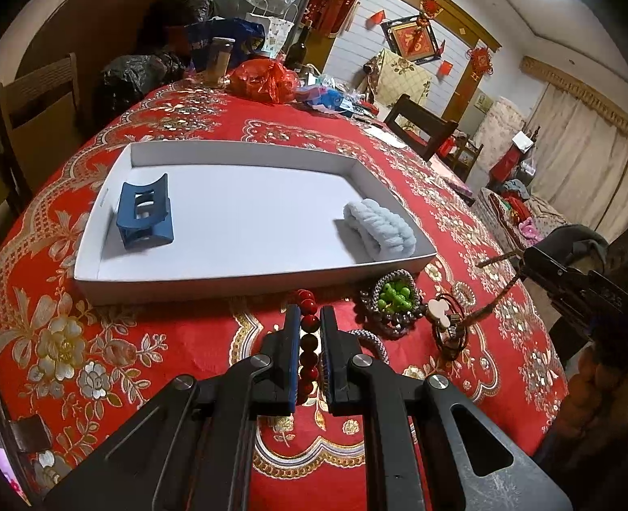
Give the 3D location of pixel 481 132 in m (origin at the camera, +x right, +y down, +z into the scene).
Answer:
(2.459, -1.772, 2.693)

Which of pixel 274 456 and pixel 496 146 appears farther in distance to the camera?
pixel 496 146

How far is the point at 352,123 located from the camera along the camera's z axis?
735 millimetres

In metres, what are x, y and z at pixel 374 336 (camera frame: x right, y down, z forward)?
(0.050, 0.066, 0.192)

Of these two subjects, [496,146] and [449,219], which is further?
[496,146]

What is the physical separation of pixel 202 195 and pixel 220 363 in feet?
0.597

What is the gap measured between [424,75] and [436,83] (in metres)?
0.288

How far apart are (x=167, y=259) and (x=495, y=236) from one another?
2.870 m

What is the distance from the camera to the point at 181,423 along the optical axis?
50mm

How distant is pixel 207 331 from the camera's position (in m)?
0.157

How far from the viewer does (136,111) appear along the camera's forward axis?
37.2 cm

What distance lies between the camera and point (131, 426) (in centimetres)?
4.3

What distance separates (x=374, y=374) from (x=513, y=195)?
135.75 inches

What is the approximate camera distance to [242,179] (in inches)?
11.48

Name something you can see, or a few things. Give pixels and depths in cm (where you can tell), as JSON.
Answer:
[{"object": "red bead bracelet", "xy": [310, 343]}, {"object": "red plastic bag", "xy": [263, 79], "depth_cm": 58.0}, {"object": "grey beaded ring", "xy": [392, 297]}, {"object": "pale blue scrunchie", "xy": [380, 229], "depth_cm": 24.7}, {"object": "jar", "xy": [220, 59], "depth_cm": 57.0}, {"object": "heart-charm hair tie", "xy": [441, 316]}]

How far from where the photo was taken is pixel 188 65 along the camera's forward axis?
2.772ft

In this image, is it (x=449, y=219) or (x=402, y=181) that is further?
(x=402, y=181)

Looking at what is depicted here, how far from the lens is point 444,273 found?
304mm
